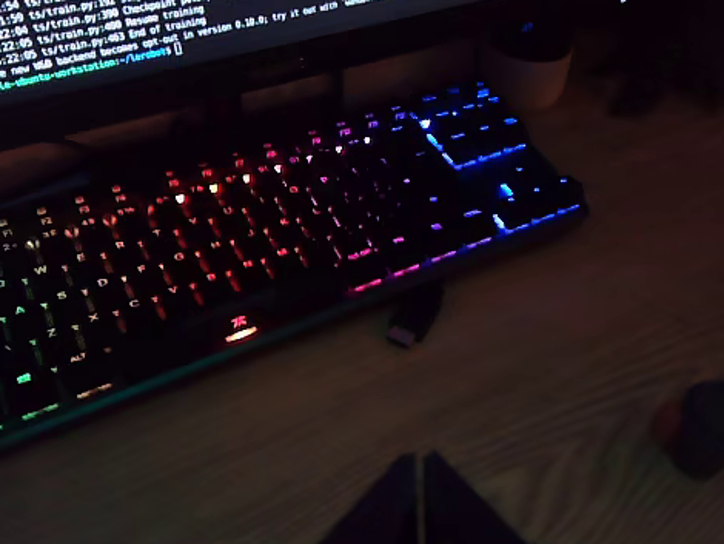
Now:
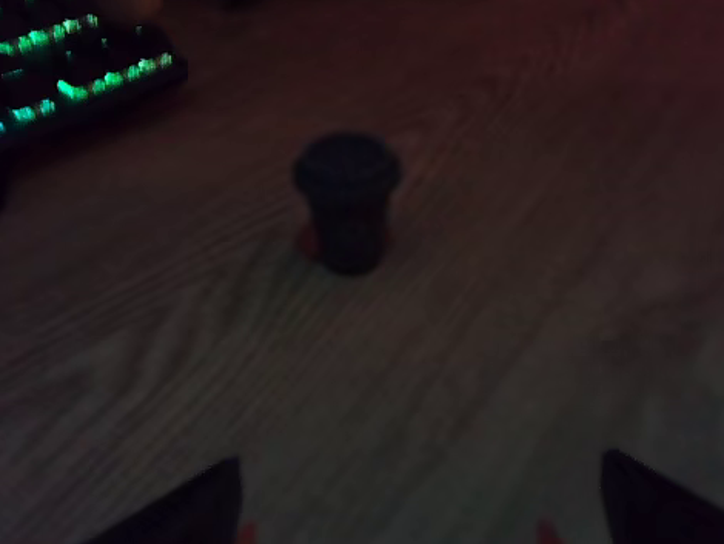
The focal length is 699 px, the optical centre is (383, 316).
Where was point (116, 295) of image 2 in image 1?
[517, 430]
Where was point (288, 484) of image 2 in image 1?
out of view
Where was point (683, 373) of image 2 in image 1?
out of view
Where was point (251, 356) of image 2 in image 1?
[611, 529]
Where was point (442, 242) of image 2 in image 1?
out of view
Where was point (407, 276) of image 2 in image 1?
out of view
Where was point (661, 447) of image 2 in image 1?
out of view
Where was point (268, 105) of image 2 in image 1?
[639, 253]
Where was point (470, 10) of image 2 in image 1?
out of view
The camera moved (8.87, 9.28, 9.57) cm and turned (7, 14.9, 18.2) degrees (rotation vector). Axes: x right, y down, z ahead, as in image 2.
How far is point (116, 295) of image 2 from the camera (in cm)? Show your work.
In image 1: (517, 430)
Lens distortion: small
Without the rotation = (517, 430) rotated by (-7, -14.9, -18.2) degrees = (380, 496)
Shift in x = 380 - 116 = 264 px
Pixels from centre = 380 - 383 = -3 px
Depth = (focal length × move right - pixels from centre × move ahead) / shift = (699 × 8.87 - (-3) × 9.57) / 264 = (6200.13 - (-28.71)) / 264 = 6228.84 / 264 = 23.6 cm
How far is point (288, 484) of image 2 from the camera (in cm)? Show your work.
In image 1: out of view, so can't triangulate
Depth ≈ 17.6 cm
